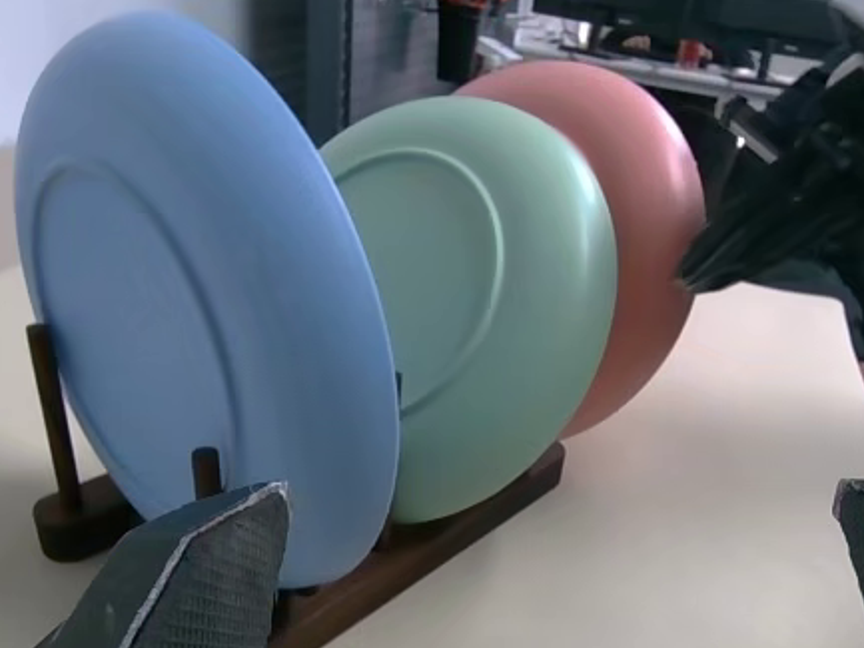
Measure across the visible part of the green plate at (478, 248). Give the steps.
Physical size ≈ 14.2 cm
Edge pixels: (449, 99), (522, 470)
Size in the image = √((522 - 449)² + (470 - 99)²) = 378 px
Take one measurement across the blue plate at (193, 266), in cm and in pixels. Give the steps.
Physical size ≈ 15.6 cm
Edge pixels: (101, 24), (315, 583)
Size in the image = √((315 - 101)² + (583 - 24)²) = 599 px
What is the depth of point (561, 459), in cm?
36.9
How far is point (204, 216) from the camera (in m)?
0.18
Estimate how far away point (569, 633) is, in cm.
30.4
